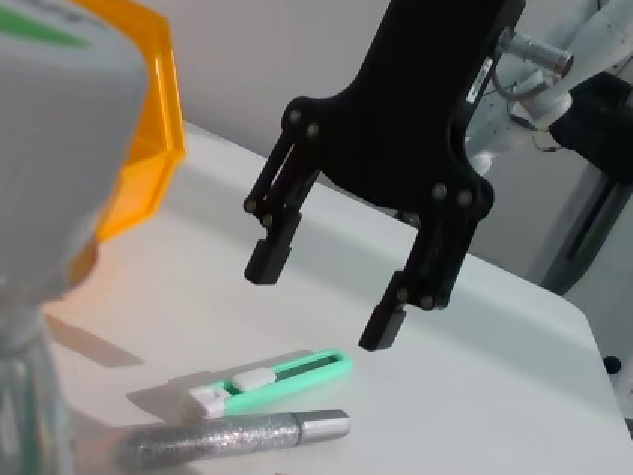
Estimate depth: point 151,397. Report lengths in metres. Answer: 0.369 m.
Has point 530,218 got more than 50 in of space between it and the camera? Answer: Yes.
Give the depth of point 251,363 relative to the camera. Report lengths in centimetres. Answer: 43.1 cm.
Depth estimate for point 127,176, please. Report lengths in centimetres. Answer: 41.8 cm.
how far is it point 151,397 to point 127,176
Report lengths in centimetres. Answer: 10.6 cm.
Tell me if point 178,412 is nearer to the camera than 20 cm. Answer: No.
